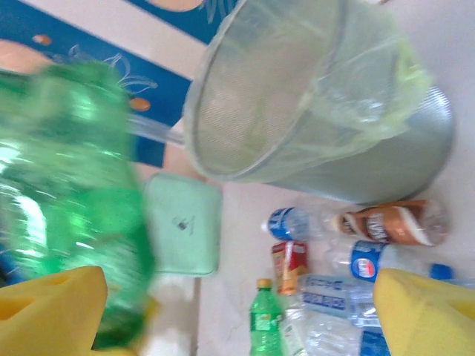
* **length of the blue label at pixel (367, 252):** 5.3 centimeters
* **the yellow cap at pixel (264, 282) distance from the blue label at pixel (367, 252):** 23.7 centimeters
* **farther target (the green bottle at pixel (266, 311), the blue label at pixel (367, 252)):** The green bottle
* **lens-to-yellow cap at pixel (264, 282) distance:** 57.3 centimeters
